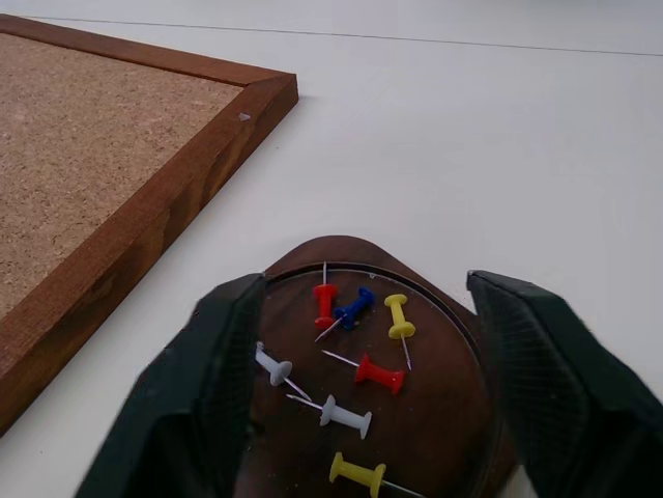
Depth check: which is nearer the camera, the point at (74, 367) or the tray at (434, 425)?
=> The tray at (434, 425), by the look of it.
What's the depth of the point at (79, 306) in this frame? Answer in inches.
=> About 5.1 in from the camera.
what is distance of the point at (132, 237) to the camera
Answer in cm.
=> Close to 14.5 cm.
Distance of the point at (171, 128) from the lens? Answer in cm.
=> Around 19.0 cm.
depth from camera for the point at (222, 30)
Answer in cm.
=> I'd say 28.1 cm.
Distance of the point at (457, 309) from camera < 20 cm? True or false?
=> True.
